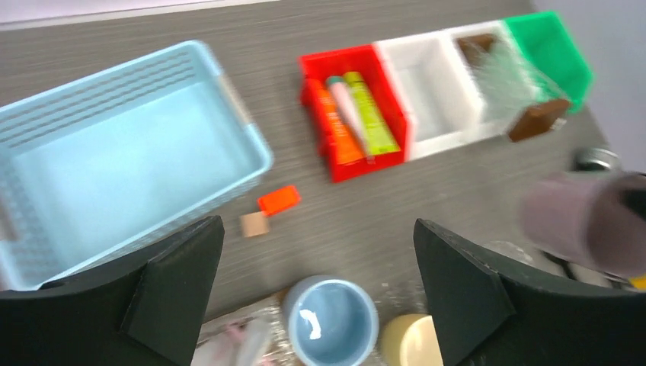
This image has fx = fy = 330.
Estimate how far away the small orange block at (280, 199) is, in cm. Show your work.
Actual size ~ 5.4 cm
Edge pixels: (261, 208), (297, 193)
Size in the image = sqrt((297 - 261)**2 + (208 - 193)**2) = 39 px
Distance from the camera = focal length * actual size / size in the image = 330 * 5.4 / 39 = 45.7 cm
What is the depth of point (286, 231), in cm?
46.9
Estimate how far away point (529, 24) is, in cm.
58.1
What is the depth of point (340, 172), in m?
0.47
